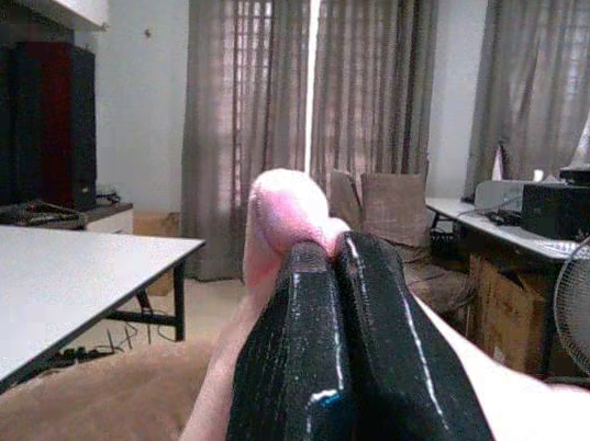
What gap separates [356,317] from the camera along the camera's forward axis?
0.219 ft

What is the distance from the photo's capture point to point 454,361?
0.063 metres

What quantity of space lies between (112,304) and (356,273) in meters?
0.793

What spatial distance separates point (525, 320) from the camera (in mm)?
1346

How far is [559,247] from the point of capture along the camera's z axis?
1.285m

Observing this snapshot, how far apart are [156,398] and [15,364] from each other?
0.193m

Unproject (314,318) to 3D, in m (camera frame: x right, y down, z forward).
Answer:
(0.003, 0.014, 0.065)

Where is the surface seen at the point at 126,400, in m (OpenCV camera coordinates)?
(-0.196, 0.211, 0.519)

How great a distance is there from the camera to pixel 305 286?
0.239 feet

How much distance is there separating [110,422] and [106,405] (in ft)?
0.067

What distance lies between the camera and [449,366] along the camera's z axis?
61 millimetres

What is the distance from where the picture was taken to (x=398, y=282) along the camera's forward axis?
76 millimetres

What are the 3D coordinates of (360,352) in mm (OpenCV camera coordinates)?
(9, 18, 62)

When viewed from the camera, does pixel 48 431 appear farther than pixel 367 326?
Yes

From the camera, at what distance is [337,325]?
65mm

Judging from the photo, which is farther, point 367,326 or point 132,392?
point 132,392

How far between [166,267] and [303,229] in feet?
3.159

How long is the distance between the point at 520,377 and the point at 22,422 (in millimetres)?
485

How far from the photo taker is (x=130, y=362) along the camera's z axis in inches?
22.35

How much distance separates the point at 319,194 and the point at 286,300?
42 mm
